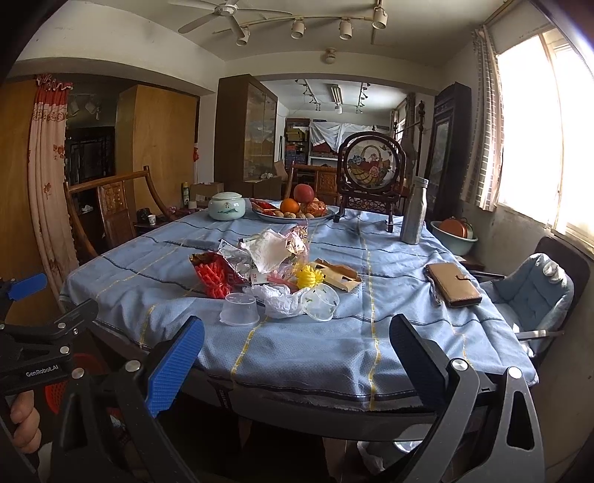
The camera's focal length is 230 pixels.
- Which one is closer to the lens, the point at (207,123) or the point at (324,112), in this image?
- the point at (207,123)
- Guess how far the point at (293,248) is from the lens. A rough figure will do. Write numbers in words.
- thirty-eight centimetres
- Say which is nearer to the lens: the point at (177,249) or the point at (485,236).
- the point at (177,249)
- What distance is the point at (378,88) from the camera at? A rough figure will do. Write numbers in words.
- three hundred centimetres
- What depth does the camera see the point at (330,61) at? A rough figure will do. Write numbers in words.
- one hundred eighty-nine centimetres
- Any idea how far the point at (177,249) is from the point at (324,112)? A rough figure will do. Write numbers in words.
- five hundred three centimetres
